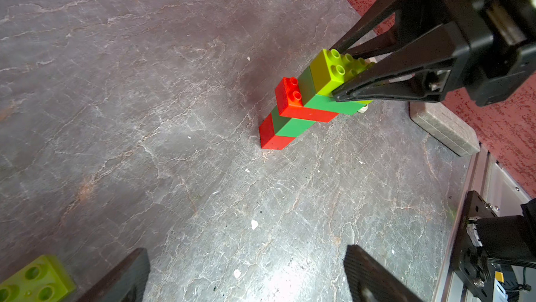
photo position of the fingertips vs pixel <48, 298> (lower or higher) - higher
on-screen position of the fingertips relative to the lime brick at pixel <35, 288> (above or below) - above
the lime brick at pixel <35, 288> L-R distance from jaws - left by 14 cm
